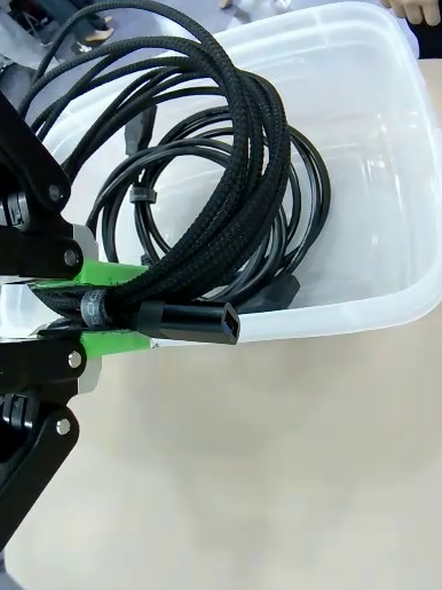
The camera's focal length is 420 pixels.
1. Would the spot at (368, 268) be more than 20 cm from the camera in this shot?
Yep
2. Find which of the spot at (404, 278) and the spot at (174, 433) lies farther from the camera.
The spot at (174, 433)
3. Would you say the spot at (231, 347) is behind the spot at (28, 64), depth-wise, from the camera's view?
Nope
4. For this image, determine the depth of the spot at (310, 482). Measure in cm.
26.6 cm
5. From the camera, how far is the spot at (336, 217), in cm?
29.9 cm
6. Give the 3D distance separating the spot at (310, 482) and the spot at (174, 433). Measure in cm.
11.9 cm
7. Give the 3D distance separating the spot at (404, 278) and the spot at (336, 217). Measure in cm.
7.0 cm
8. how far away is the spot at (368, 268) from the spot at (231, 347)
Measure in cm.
12.0 cm
